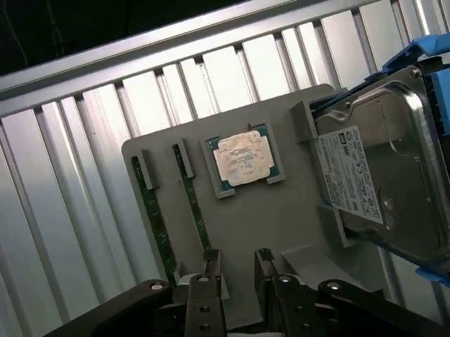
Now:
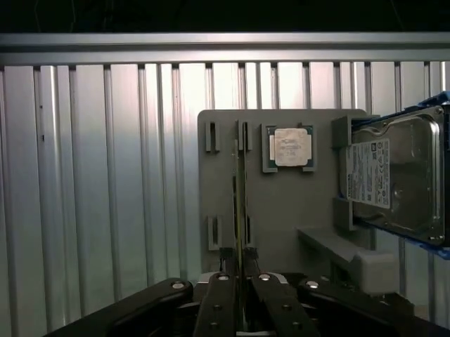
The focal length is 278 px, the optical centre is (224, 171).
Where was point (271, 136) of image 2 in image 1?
[216, 151]
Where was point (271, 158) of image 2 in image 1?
[223, 178]
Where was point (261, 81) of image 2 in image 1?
[189, 84]
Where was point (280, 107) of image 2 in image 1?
[221, 109]
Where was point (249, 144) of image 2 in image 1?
[187, 171]
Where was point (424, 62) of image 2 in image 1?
[390, 0]
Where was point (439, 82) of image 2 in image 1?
[418, 22]
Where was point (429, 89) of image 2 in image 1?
[406, 32]
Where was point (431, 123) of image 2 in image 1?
[406, 96]
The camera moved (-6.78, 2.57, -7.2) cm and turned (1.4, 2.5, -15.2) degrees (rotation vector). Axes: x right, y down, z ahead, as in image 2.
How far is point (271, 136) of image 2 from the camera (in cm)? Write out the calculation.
In image 1: (216, 151)
Lens distortion: small
Without the rotation = (216, 151) rotated by (-1.4, -2.5, 15.2) degrees = (209, 155)
Parallax in x = 209 - 271 = -62 px
Pixels from centre = 209 - 224 = -15 px
Depth = (focal length * move right - pixels from centre * move ahead) / parallax = (278 * (-6.78) - (-15) * (-7.2)) / (-62) = (-1884.84 - 108) / (-62) = -1992.84 / (-62) = 32.1 cm
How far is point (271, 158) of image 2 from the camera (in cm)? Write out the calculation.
In image 1: (223, 178)
Lens distortion: small
Without the rotation = (223, 178) rotated by (-1.4, -2.5, 15.2) degrees = (208, 183)
Parallax in x = 208 - 271 = -63 px
Pixels from centre = 208 - 224 = -16 px
Depth = (focal length * move right - pixels from centre * move ahead) / parallax = (278 * (-6.78) - (-16) * (-7.2)) / (-63) = (-1884.84 - 115.2) / (-63) = -2000.04 / (-63) = 31.7 cm
